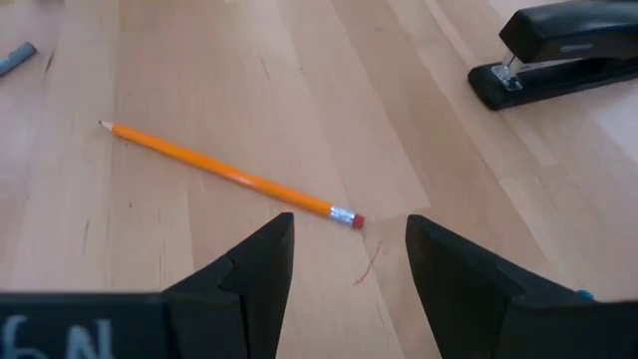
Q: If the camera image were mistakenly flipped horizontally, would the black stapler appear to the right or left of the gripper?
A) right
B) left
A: B
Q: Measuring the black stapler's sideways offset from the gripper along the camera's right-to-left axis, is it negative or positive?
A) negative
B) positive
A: A
